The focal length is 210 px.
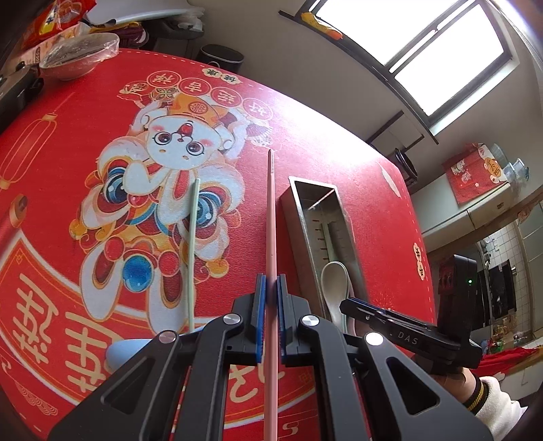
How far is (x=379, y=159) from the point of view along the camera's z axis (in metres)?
0.619

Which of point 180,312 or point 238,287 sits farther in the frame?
point 238,287

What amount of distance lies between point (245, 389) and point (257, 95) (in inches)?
21.49

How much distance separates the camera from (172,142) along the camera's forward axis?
26.4cm

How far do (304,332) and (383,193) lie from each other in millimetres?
548

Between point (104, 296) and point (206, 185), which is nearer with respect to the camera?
point (104, 296)

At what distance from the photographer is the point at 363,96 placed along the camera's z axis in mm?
1069

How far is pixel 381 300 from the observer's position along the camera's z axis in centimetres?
33.7

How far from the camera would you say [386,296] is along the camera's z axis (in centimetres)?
34.8

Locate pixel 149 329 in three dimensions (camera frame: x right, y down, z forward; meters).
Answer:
(-0.118, 0.102, 0.162)

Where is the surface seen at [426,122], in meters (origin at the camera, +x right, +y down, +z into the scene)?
(1.324, -0.874, 1.239)

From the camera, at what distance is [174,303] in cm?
18.7

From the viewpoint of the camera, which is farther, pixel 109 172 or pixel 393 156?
pixel 393 156

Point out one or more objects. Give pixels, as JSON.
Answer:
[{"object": "pink chopstick", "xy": [271, 216]}]

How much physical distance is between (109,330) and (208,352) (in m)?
0.167

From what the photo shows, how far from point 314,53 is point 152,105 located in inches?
41.70

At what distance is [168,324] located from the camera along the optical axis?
0.174 metres

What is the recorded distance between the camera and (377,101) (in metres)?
1.085
